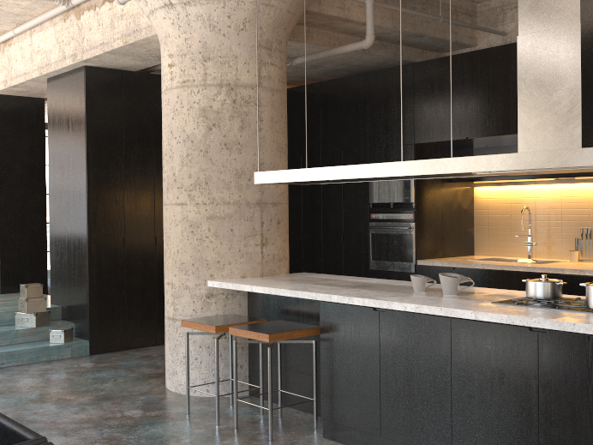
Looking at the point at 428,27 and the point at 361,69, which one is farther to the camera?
the point at 361,69

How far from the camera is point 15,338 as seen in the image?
309 inches

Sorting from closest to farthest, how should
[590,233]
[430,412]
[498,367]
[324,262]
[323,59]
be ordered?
1. [498,367]
2. [430,412]
3. [590,233]
4. [323,59]
5. [324,262]

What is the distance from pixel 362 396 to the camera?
469 centimetres

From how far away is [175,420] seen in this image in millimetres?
5476

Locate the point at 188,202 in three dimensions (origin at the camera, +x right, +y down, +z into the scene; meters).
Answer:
(-0.87, -0.16, 6.17)

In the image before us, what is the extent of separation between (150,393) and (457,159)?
3391 millimetres

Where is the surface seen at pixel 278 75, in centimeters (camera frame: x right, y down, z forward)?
(-15, -123, 636)

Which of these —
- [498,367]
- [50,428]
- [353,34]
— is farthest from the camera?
[353,34]

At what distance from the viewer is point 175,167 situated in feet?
20.5

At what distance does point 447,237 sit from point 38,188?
5.45m

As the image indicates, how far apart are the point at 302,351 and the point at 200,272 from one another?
1.10 m

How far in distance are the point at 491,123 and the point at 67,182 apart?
4526 mm

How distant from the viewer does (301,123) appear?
934 cm

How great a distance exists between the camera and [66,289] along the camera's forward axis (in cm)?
841

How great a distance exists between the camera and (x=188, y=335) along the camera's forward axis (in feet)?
18.4

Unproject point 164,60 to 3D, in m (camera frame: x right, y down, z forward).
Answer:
(-1.10, -1.35, 6.36)

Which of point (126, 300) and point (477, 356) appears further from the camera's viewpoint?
point (126, 300)

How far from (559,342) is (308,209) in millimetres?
5786

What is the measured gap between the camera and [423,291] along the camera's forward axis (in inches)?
196

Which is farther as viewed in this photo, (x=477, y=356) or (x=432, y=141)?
(x=432, y=141)

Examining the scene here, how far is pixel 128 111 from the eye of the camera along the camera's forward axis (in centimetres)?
827

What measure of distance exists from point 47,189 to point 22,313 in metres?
9.13
